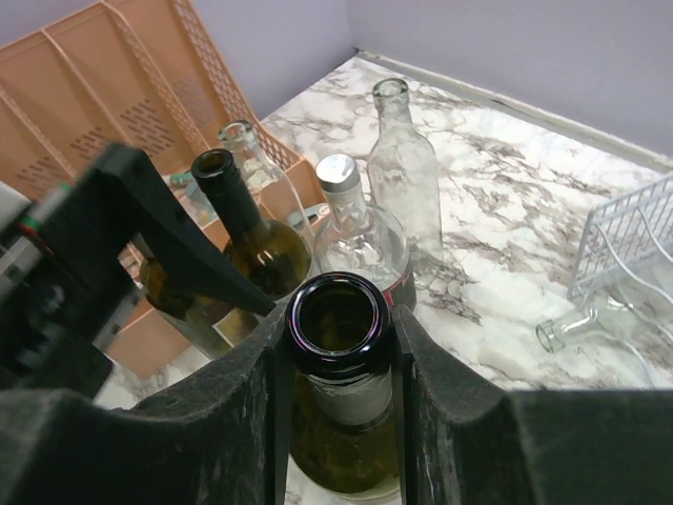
**Report the depth value at the spot at 411,217. A rough figure will do. Say it as you would aloud.**
Forty-five centimetres.

**What's the range from the camera to the spot at 41,180? A rough figure will do. Say it as you would aloud.**
Sixty-seven centimetres.

**What's the range from the camera to the spot at 93,56? A rough figure will do. Say it as you would aloud.**
Sixty-two centimetres.

**How far back from the lens is the spot at 411,183? A rough figure will do. Say it as you would aloud.**
Forty-two centimetres.

**How far back from the lens is the spot at 563,363? A rough figure will do. Say it as you would aloud.**
Forty-five centimetres.

**Less than 20 centimetres between the lens and the spot at 149,338?**
Nope.

**What is the depth value of the spot at 488,368? A rough figure will do. Say it as you would aloud.**
Forty-seven centimetres.

